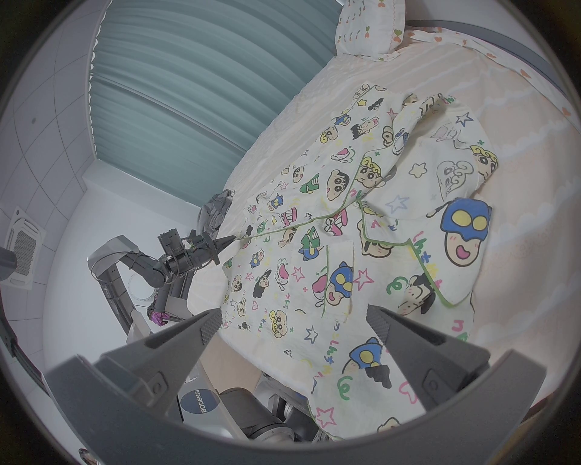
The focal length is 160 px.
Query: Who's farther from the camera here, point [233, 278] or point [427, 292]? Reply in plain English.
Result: Of point [233, 278] and point [427, 292], the more remote from the camera is point [233, 278].
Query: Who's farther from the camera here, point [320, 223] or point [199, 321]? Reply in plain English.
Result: Of point [320, 223] and point [199, 321], the more remote from the camera is point [320, 223].
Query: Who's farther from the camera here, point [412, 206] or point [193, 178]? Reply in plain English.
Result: Of point [412, 206] and point [193, 178], the more remote from the camera is point [193, 178].
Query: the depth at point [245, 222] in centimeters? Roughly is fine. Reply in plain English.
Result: From where the picture was taken, point [245, 222] is about 53 cm away.
